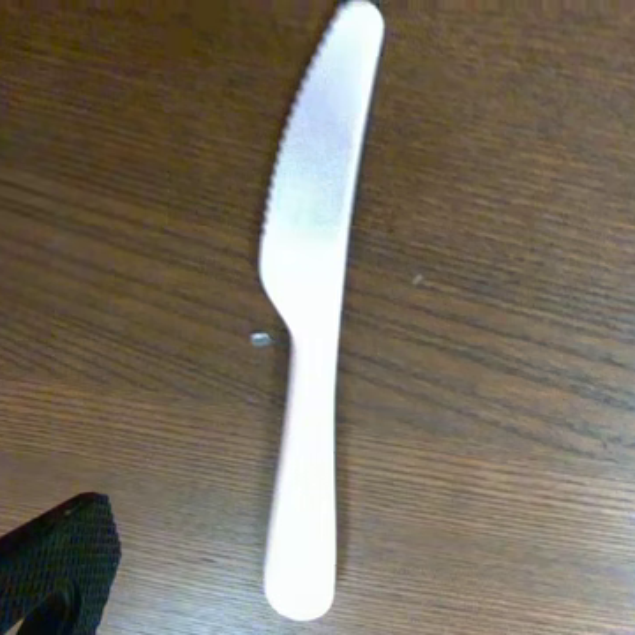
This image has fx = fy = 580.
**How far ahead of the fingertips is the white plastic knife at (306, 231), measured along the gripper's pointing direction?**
69 mm.

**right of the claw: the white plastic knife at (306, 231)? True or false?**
False.

